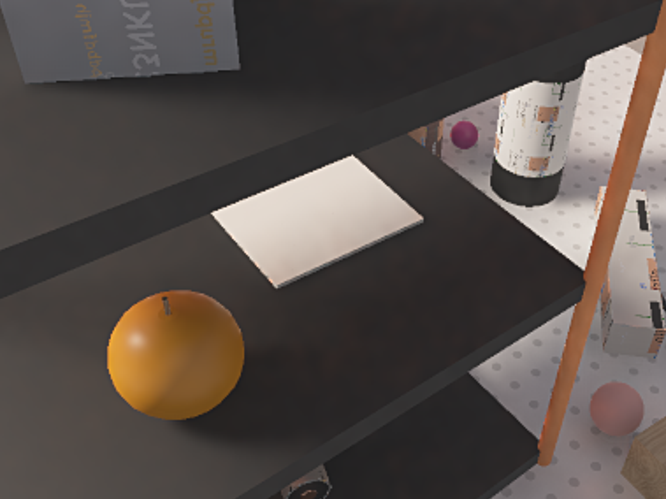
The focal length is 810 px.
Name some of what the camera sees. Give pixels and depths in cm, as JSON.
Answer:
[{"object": "ball", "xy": [617, 408], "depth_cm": 60.4}, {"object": "box", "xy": [631, 285], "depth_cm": 70.0}]

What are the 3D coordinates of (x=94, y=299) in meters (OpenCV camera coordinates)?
(-0.131, 0.028, 0.480)

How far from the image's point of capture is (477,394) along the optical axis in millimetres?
646

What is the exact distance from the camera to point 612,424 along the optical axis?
1.991ft

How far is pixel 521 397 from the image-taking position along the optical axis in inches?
26.05

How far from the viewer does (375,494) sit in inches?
23.02

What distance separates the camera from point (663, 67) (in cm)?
37.7

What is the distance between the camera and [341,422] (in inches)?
16.21

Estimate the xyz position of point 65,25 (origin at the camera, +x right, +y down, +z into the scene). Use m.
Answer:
(-0.087, -0.075, 0.288)

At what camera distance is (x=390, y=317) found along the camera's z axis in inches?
18.24

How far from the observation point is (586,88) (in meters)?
1.02

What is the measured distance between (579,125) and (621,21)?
0.63m
